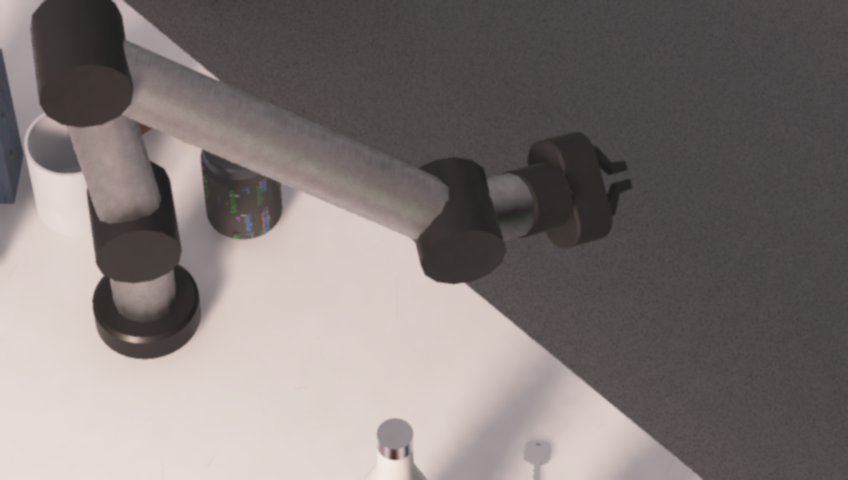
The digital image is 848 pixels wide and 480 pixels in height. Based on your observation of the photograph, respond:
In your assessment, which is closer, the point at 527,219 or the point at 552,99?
the point at 527,219

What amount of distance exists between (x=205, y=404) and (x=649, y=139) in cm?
127.0

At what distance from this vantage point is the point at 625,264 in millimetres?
3155

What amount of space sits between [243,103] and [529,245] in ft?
4.111

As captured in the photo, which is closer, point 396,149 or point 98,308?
point 98,308

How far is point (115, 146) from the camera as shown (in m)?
1.981

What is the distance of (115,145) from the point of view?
6.496ft

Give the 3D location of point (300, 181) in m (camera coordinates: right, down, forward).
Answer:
(-0.106, -0.050, 1.994)

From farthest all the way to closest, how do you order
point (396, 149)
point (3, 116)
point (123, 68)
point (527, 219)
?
point (396, 149) → point (3, 116) → point (527, 219) → point (123, 68)

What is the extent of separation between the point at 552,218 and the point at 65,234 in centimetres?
50.7

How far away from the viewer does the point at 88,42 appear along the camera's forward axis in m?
1.889

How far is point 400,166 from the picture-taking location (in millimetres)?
2029

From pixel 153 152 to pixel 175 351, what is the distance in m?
0.252

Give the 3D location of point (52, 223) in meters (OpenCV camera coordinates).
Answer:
(-0.367, -0.016, 2.287)

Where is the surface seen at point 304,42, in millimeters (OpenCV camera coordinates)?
(-176, -290, 3398)

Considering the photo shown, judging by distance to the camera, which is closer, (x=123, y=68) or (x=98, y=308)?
(x=123, y=68)

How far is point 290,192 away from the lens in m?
2.328

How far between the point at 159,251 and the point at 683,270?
1218 millimetres

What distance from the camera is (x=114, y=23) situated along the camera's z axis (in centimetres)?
192.4

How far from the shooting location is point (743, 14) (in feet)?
11.276

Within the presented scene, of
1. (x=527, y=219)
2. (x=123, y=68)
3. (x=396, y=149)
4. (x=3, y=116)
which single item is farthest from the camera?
(x=396, y=149)

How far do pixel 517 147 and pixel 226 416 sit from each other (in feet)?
3.924

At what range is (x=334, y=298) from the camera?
224.8 cm
